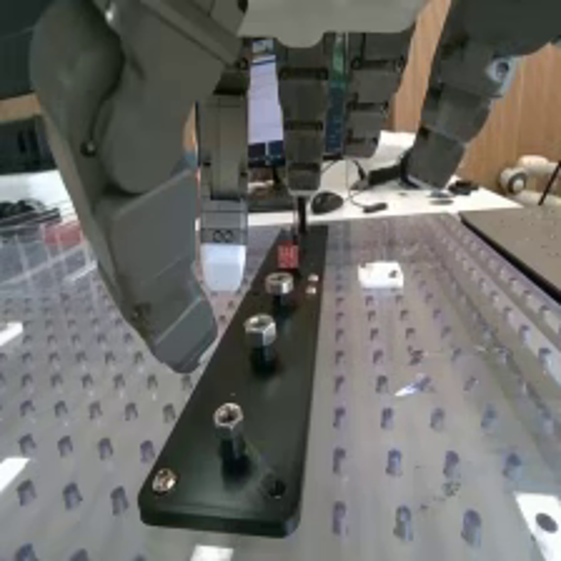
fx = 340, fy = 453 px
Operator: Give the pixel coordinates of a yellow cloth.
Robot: I don't see any yellow cloth in this image.
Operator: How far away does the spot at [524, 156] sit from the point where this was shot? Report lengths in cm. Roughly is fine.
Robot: approx. 231cm
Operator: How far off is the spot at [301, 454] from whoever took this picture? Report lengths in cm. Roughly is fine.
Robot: approx. 15cm
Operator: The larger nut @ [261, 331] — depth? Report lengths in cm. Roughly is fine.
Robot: approx. 21cm
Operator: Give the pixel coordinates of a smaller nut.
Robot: [229, 416]
